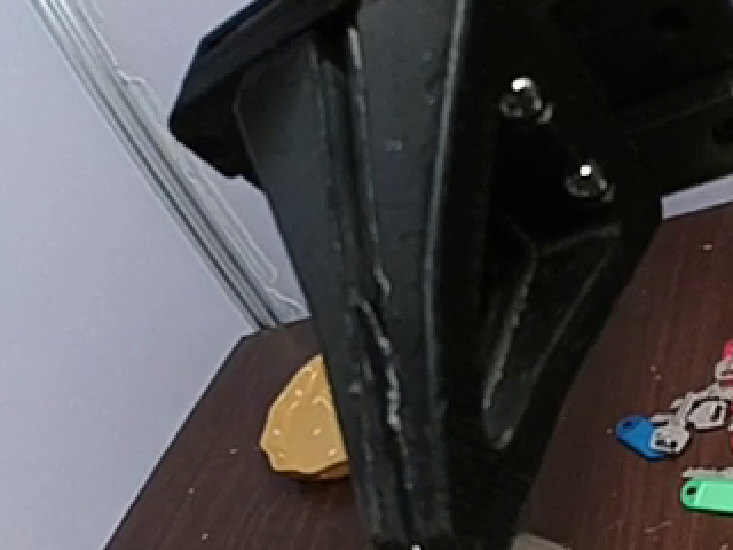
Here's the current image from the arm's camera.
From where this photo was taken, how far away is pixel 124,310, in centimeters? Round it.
86cm

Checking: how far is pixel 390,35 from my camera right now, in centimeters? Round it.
10cm

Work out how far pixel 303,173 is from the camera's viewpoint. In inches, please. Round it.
4in

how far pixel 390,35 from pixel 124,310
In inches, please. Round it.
32in

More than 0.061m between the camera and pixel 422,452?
Yes

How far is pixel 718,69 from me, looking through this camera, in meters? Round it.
0.12m

